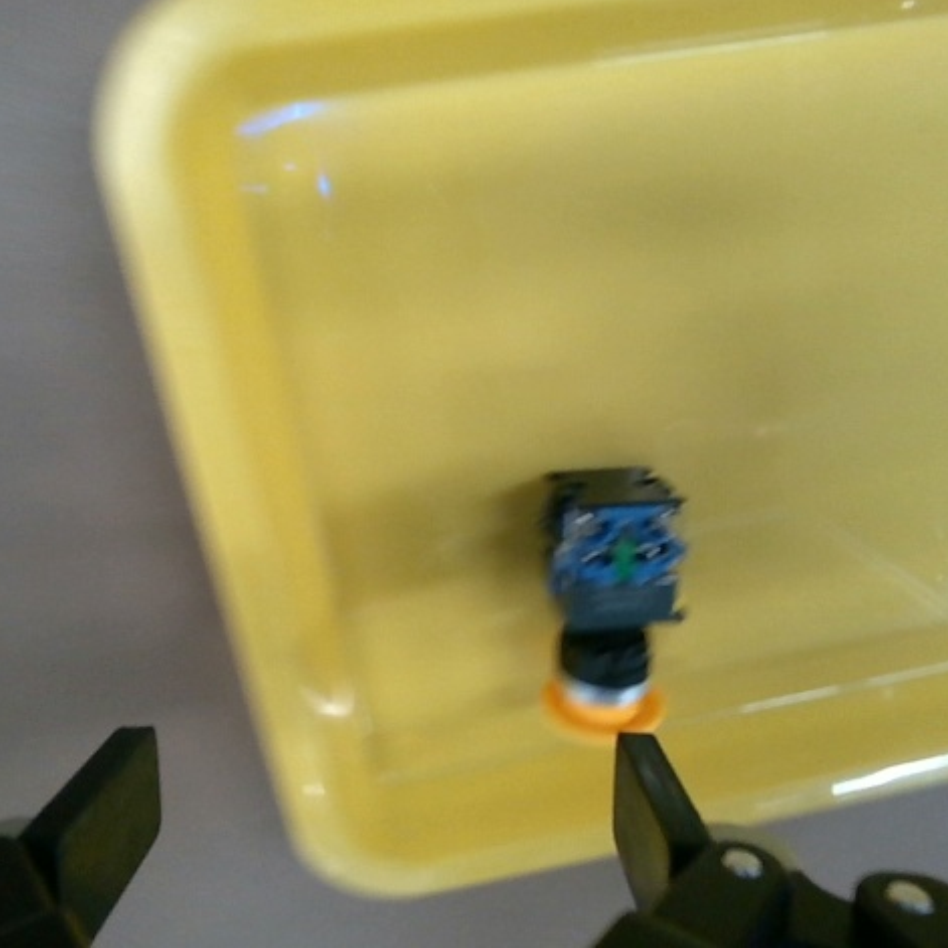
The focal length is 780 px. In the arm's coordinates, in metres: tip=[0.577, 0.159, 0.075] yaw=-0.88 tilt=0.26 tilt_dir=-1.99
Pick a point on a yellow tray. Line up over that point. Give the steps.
Yellow tray: at (467, 238)
Going straight down, the gripper lands at: (378, 571)
Gap right in the image ≈ 0.028 m
Gap up in the image ≈ 0.099 m
Image right, in the arm's axes = (cos(yaw), sin(yaw)) = (cos(-0.88), sin(-0.88)) = (0.637, -0.771)
Image up, in the arm's axes = (-sin(yaw), cos(yaw)) = (0.771, 0.637)
Move = gap right × image right + gap up × image up = 0.028 × (0.637, -0.771) + 0.099 × (0.771, 0.637) = (0.094, 0.041) m
New position = tip + move = (0.577, 0.159) + (0.094, 0.041) = (0.671, 0.200) m
Length of the move = √(0.094² + 0.041²) = 0.103 m
Lined up before moving (within 0.02 m)? 0.103 ≥ 0.02, so no
